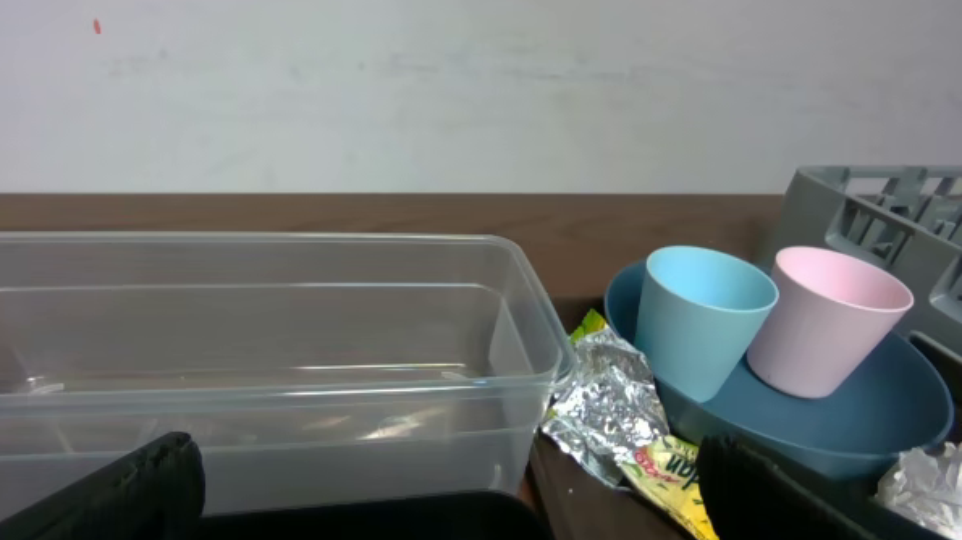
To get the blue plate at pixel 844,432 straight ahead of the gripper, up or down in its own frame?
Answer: Move down.
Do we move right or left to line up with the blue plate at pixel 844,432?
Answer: Confirmed: right.
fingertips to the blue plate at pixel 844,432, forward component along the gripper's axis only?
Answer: About 17.9 centimeters.
